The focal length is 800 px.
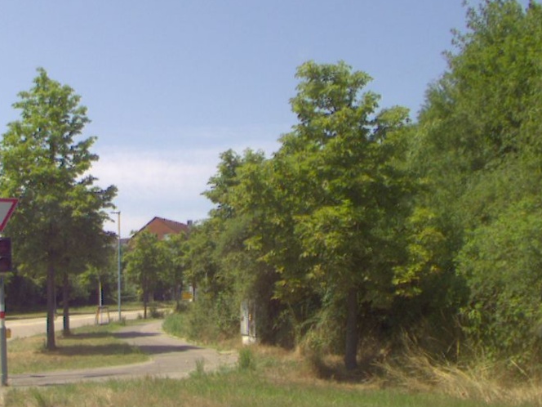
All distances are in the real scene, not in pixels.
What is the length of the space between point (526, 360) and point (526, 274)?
1.78 m

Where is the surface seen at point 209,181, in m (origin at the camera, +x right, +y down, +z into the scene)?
(-2.40, -0.78, 31.00)

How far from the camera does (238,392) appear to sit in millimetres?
13244

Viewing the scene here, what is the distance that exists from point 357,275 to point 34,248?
501 inches

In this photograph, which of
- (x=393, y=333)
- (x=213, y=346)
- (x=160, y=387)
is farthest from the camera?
(x=213, y=346)

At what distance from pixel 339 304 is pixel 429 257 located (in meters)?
5.16

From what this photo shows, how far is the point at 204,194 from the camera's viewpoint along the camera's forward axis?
3010cm

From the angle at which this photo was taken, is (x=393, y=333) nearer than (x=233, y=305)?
Yes

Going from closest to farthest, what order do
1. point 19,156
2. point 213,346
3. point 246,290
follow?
point 246,290, point 19,156, point 213,346

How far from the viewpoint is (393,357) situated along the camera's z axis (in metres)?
18.8

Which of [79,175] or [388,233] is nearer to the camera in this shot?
[388,233]

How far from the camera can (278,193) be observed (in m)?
17.8

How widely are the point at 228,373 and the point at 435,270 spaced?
4.65 m

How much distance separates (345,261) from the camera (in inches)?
643

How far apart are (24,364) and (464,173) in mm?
13467

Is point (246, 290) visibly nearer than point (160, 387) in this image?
No

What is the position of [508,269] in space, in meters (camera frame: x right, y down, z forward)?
(4.61, 1.33, 17.26)

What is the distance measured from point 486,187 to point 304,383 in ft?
25.2

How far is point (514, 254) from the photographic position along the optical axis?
17.0 metres

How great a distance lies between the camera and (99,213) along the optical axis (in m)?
29.3

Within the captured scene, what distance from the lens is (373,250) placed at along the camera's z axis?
16966mm

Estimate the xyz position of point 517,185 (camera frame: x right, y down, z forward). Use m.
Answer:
(5.65, -0.32, 20.76)

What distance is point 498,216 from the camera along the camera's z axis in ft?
64.2
